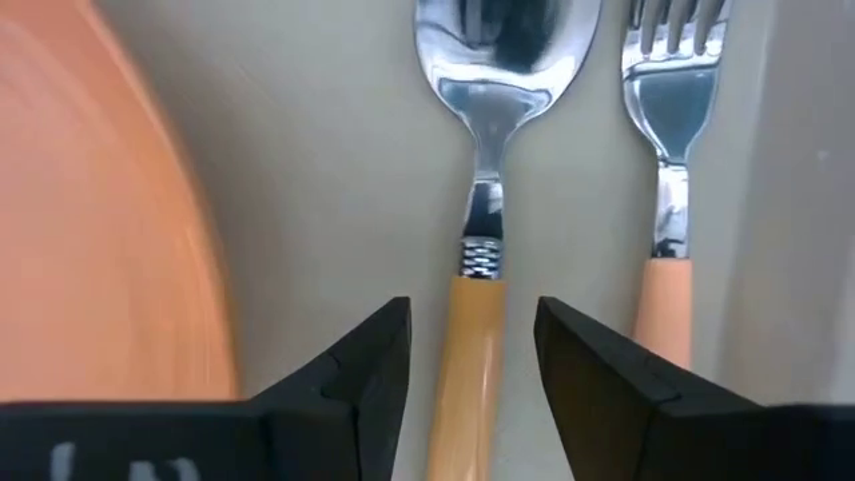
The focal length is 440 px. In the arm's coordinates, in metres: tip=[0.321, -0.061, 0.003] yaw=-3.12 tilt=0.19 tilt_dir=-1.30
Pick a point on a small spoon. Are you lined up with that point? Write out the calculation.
Small spoon: at (484, 201)
Where the gripper would land: (467, 309)
Gap right in the image: about 0.004 m
Gap up in the image: about 0.028 m
Image right, in the arm's axes = (cos(yaw), sin(yaw)) = (cos(-3.12), sin(-3.12)) = (-1.000, -0.022)
Image up, in the arm's axes = (-sin(yaw), cos(yaw)) = (0.022, -1.000)
Move = gap right * image right + gap up * image up = 0.004 * (-1.000, -0.022) + 0.028 * (0.022, -1.000) = (-0.003, -0.028) m
Goal = tip + move = (0.321, -0.061) + (-0.003, -0.028) = (0.318, -0.089) m
Distance to move = sqrt((-0.003)^2 + (-0.028)^2) = 0.028 m
Lined up (within 0.02 m)? 0.028 >= 0.02, so no
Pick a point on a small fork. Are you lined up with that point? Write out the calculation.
Small fork: at (664, 174)
Where the gripper would land: (467, 309)
Gap right in the image: about 0.052 m
Gap up in the image: about 0.036 m
Image right, in the arm's axes = (cos(yaw), sin(yaw)) = (cos(-3.12), sin(-3.12)) = (-1.000, -0.022)
Image up, in the arm's axes = (-sin(yaw), cos(yaw)) = (0.022, -1.000)
Move = gap right * image right + gap up * image up = 0.052 * (-1.000, -0.022) + 0.036 * (0.022, -1.000) = (-0.051, -0.037) m
Goal = tip + move = (0.321, -0.061) + (-0.051, -0.037) = (0.270, -0.098) m
Distance to move = sqrt((-0.051)^2 + (-0.037)^2) = 0.063 m
Lined up (within 0.02 m)? 0.063 >= 0.02, so no
